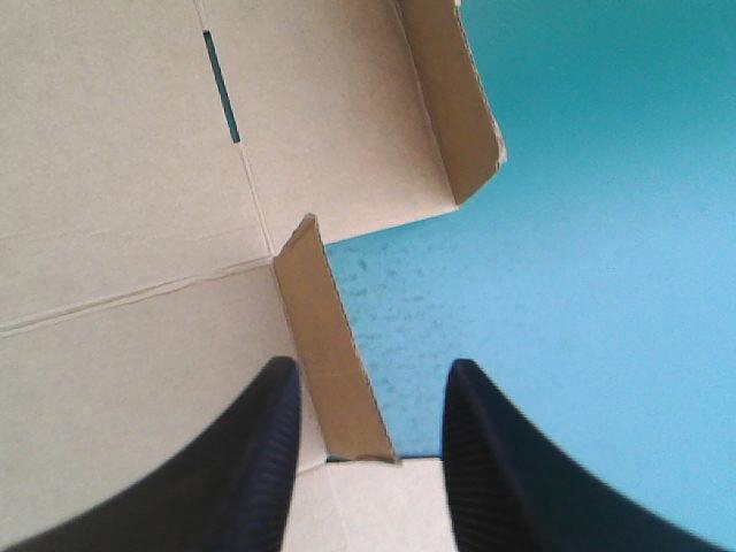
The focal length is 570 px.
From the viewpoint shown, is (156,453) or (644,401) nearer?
(156,453)

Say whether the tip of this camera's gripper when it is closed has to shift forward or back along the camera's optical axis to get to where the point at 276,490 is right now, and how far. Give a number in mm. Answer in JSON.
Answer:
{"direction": "back", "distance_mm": 26}

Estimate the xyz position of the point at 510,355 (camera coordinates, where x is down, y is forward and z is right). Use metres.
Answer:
(0.055, 0.294, 0.074)

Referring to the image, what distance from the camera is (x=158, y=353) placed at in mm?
258

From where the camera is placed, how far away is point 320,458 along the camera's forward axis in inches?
10.52

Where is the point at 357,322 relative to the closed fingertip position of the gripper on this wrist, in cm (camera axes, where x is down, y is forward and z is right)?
(0.4, 15.7, -0.6)

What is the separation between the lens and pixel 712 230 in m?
0.333

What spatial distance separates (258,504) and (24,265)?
219 millimetres

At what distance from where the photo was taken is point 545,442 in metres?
0.088

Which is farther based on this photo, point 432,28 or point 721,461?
point 721,461

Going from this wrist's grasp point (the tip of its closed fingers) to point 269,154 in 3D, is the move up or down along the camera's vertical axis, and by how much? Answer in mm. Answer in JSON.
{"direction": "up", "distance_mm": 79}

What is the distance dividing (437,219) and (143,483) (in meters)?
0.236

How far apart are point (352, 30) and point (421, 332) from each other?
16.1 centimetres

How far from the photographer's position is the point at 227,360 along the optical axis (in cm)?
26.4

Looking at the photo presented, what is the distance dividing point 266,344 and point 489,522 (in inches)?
7.72

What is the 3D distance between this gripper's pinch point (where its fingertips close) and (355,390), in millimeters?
81

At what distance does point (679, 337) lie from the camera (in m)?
0.318

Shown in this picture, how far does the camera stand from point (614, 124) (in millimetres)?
326

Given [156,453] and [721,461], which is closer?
[156,453]

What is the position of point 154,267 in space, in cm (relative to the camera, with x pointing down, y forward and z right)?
(0.8, 26.3, -9.8)

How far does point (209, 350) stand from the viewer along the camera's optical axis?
0.864 feet

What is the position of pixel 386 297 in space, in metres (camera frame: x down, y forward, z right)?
(0.024, 0.284, 0.010)

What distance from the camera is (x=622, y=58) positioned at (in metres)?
0.333

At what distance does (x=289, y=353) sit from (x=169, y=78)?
0.474 ft
